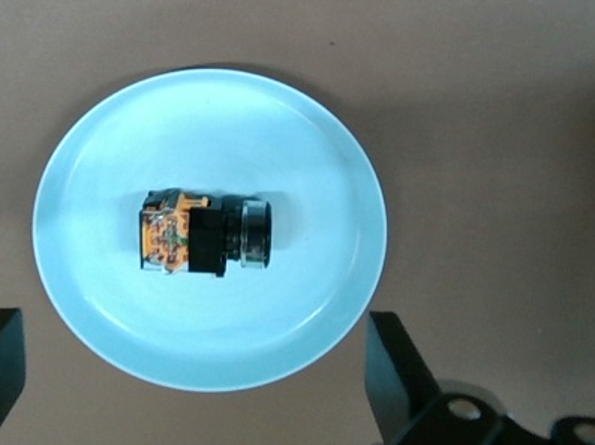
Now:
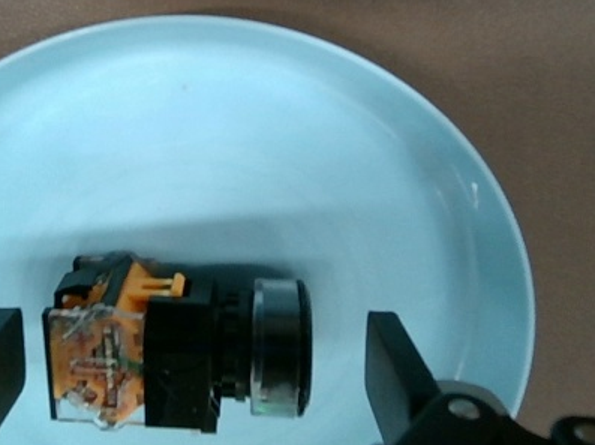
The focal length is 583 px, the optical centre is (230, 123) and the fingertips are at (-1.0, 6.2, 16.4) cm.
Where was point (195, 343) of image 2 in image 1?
[214, 229]
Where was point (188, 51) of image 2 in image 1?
[209, 85]
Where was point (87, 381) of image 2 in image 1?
[159, 248]
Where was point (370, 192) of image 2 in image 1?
[305, 157]
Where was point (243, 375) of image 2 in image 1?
[237, 246]
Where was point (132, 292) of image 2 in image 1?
[181, 205]
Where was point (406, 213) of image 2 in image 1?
[324, 168]
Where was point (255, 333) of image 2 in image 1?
[243, 225]
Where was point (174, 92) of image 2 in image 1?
[202, 104]
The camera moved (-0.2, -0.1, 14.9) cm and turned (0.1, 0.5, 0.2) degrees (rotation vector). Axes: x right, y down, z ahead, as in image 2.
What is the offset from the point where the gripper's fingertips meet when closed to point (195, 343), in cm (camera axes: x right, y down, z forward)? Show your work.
Same point in image 1: (214, 229)
Lens distortion: small
Corrected for the turn = (214, 229) rotated by (-0.1, -0.5, -0.2) degrees = (209, 230)
Parallax in y = 230 - 343 = -113 px
Pixels from centre = 230 - 123 = 107 px
Depth = (focal length * move down - pixels from centre * move ahead) / parallax = (583 * (-0.1) - 107 * 14.9) / (-113) = (-58.3 - 1594.3) / (-113) = -1652.6 / (-113) = 14.6 cm
Right of the camera = (x - centre x) * depth / focal length = (195 - 230) * 14.6 / 583 = -0.9 cm
Down from the camera = (y - centre y) * depth / focal length = (343 - 123) * 14.6 / 583 = 5.5 cm
Offset = (right, down, depth) - fingertips = (-0.9, 5.5, 14.6) - (-1.0, 6.2, 16.4) = (0.1, -0.7, -1.8) cm
Would the fingertips close on that exact spot? yes
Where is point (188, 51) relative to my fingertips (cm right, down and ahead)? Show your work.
Same point in image 1: (209, 85)
Lens distortion: small
Corrected for the turn = (209, 85) rotated by (-0.1, -0.5, -0.2) degrees = (204, 86)
Parallax in y = 86 - 51 = 35 px
Pixels from centre = 86 - 123 = -37 px
Depth = (focal length * move down - pixels from centre * move ahead) / parallax = (583 * (-0.1) - (-37) * 14.9) / 35 = (-58.3 - (-551.3)) / 35 = 493 / 35 = 14.1 cm
Right of the camera = (x - centre x) * depth / focal length = (188 - 230) * 14.1 / 583 = -1.0 cm
Down from the camera = (y - centre y) * depth / focal length = (51 - 123) * 14.1 / 583 = -1.7 cm
Offset = (right, down, depth) - fingertips = (-1.0, -1.7, 14.1) - (-1.0, 6.2, 16.4) = (0.0, -7.9, -2.3) cm
Would the fingertips close on that exact spot? no
